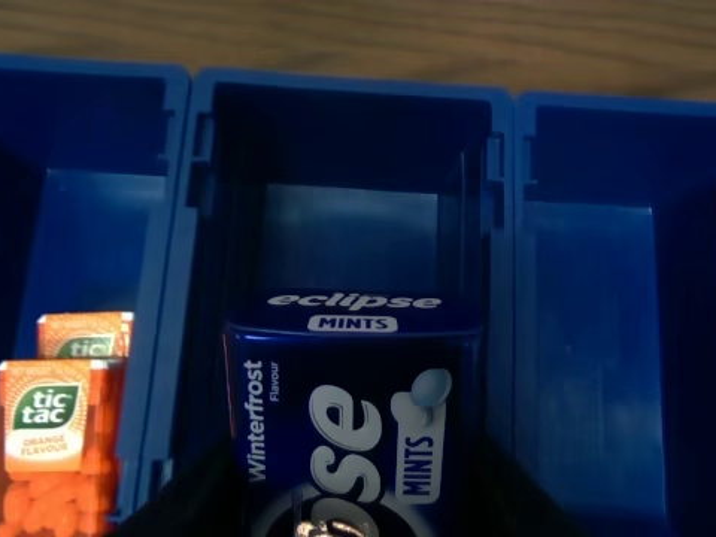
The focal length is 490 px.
Of the blue mint box at (351,403) and the spot at pixel (597,337), the camera is closer to the blue mint box at (351,403).
Seen from the camera, the spot at pixel (158,58) lies further off than the spot at pixel (419,157) by about 64 millimetres.
The spot at pixel (597,337) lies at a distance from the blue mint box at (351,403) of about 181 millimetres.
Seen from the camera, the spot at pixel (297,42) lies further off than the spot at pixel (385,94) by about 100 millimetres.
The spot at pixel (503,327) has a depth from the camera of 136 millimetres.
The spot at pixel (419,157) lies at a distance from the spot at pixel (503,327) of about 81 millimetres.
From the spot at pixel (297,42) to the spot at pixel (158,58) it is 72 millimetres.
Along the camera's viewing axis, the spot at pixel (36,300) is 205 millimetres out.
